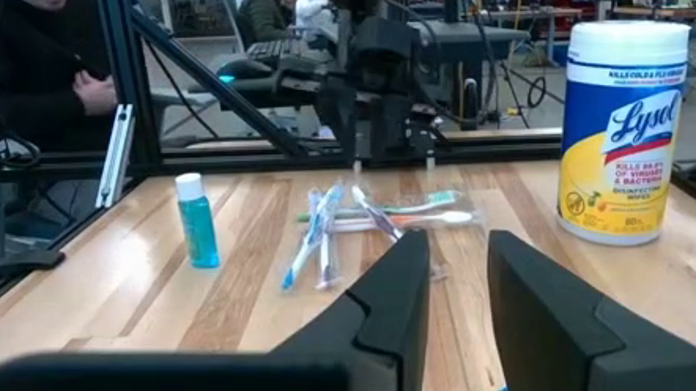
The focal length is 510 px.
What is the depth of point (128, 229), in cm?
58.1
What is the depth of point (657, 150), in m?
0.480
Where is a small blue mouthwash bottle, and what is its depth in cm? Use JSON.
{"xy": [194, 205], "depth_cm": 47.4}
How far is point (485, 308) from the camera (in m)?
0.421
